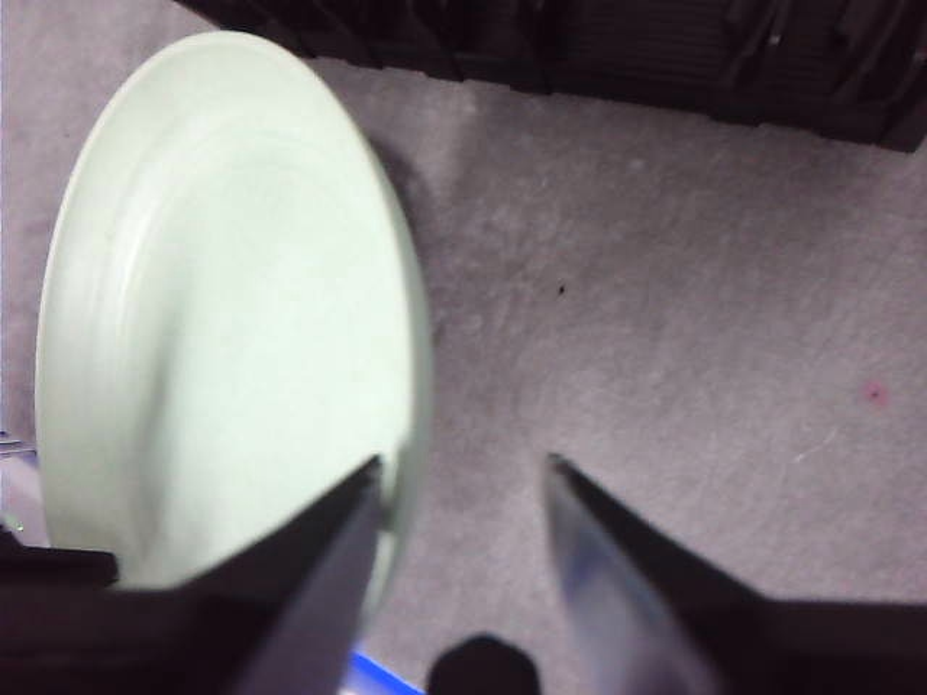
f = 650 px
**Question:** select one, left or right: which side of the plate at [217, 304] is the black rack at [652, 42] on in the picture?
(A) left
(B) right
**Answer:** B

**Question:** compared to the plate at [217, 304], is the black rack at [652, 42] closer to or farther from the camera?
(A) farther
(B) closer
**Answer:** A

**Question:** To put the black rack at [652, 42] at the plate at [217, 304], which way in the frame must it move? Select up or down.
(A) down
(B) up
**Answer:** A

